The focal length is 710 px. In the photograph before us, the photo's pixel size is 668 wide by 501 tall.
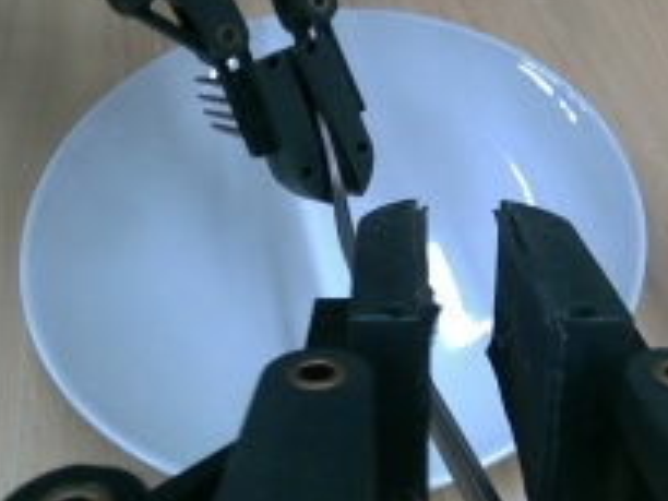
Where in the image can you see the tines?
[221, 106]

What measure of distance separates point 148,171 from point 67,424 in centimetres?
9.2

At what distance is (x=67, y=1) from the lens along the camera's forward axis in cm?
35.5

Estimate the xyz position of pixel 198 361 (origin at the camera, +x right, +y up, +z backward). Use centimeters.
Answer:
(-4.1, -3.4, -22.5)

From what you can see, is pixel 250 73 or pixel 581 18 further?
pixel 581 18

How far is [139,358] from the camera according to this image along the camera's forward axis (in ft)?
0.727

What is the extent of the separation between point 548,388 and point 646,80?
0.261 m

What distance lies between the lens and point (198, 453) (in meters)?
0.194

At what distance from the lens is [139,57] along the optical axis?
0.326 metres

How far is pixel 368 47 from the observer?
0.953 ft

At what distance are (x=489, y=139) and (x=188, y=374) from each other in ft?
0.456

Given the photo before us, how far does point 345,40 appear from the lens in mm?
292

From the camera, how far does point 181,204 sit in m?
0.262

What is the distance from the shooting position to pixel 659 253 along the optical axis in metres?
0.243

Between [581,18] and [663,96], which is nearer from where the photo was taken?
[663,96]

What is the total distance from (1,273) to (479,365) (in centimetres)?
16.9

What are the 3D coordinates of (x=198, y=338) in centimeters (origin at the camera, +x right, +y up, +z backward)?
(-4.2, -2.8, -23.1)

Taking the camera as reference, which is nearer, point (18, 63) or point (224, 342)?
point (224, 342)
